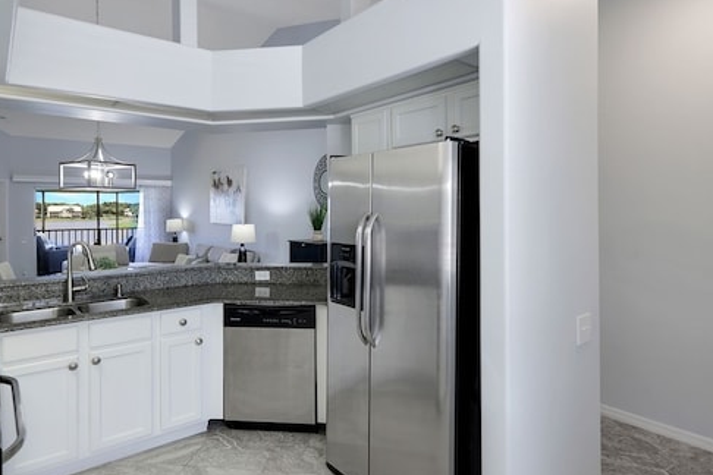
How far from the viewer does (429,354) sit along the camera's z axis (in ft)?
7.53

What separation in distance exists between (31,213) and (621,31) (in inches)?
341

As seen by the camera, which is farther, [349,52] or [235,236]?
[235,236]

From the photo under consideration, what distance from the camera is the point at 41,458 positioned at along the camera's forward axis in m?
2.74

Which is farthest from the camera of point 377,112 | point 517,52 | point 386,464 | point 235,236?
point 235,236

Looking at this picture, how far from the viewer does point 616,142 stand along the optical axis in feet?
11.7

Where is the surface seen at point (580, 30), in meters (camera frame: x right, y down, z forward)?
(1.02, -0.95, 2.40)

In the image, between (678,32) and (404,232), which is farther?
(678,32)

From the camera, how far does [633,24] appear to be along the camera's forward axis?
11.2 feet

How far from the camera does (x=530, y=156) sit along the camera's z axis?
6.97ft

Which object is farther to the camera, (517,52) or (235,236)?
(235,236)

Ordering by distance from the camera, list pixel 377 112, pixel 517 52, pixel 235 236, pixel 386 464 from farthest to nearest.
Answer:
pixel 235 236
pixel 377 112
pixel 386 464
pixel 517 52

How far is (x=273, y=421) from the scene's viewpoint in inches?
134

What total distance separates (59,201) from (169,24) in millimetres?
5270

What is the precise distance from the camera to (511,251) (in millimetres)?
2054

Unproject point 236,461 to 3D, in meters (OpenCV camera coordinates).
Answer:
(-0.68, 1.27, 3.07)

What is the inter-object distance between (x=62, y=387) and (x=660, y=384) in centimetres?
355

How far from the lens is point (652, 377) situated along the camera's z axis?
351 centimetres

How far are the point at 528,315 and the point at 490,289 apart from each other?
0.20 meters

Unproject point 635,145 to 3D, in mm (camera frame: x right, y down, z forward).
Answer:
(1814, -601, 3479)

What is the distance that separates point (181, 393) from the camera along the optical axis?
3.28m

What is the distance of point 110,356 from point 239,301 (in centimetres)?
80

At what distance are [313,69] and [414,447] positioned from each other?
2202 millimetres
